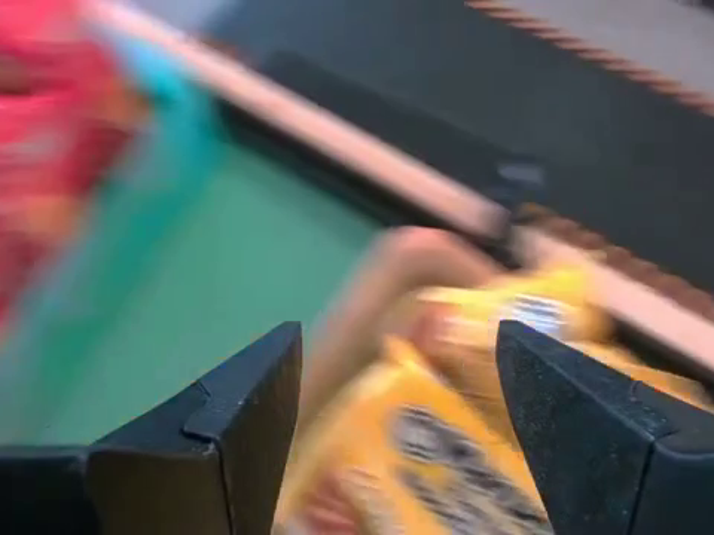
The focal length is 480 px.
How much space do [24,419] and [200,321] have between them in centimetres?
10.7

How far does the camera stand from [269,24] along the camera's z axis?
32.2cm

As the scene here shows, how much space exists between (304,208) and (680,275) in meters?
0.226

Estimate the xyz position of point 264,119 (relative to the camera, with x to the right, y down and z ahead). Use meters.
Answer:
(-0.054, -0.086, 0.282)

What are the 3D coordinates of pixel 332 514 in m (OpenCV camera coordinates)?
(-0.010, 0.101, 0.197)

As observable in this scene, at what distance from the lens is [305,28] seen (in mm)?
323

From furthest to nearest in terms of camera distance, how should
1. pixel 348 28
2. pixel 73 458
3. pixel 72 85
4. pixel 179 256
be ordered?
1. pixel 348 28
2. pixel 179 256
3. pixel 72 85
4. pixel 73 458

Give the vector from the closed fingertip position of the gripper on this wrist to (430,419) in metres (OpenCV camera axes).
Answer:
(0.016, 0.041, 0.080)

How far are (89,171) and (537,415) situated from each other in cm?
26.3

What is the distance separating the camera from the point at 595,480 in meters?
0.069

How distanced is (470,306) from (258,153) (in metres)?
0.169

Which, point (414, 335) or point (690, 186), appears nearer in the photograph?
point (414, 335)

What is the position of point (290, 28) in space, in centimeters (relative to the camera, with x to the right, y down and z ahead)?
(-4.4, -15.9, 32.2)

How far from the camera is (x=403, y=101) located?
334 mm

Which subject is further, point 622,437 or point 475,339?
point 475,339

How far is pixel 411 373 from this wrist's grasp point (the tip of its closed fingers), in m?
0.088

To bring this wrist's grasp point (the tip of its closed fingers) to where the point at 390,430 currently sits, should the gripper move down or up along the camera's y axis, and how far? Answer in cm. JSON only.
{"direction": "down", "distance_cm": 4.6}

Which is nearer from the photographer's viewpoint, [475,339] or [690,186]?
[475,339]

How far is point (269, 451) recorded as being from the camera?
0.266ft

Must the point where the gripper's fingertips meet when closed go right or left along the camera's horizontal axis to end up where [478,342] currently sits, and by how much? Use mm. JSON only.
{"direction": "right", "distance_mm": 34}

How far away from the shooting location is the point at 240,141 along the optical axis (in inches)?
11.66

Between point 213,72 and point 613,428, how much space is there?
0.938 feet

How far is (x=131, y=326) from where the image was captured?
0.916ft

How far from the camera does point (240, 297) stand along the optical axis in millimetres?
277

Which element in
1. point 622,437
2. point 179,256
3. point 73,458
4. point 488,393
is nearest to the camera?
point 73,458

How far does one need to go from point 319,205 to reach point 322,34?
0.131m

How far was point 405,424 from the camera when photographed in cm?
19.0
